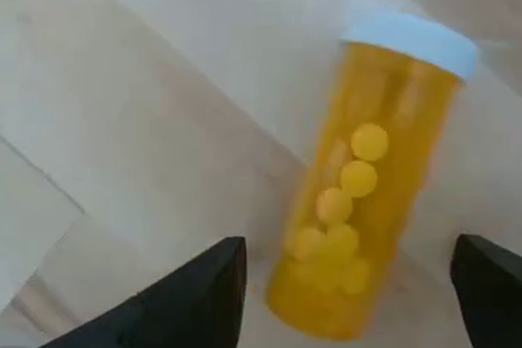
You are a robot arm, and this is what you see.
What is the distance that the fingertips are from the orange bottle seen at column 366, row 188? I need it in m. 0.022 m
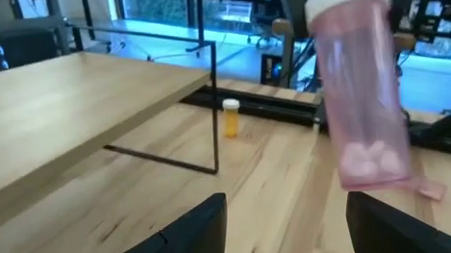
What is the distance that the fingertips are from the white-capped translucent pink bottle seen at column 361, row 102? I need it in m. 0.043 m
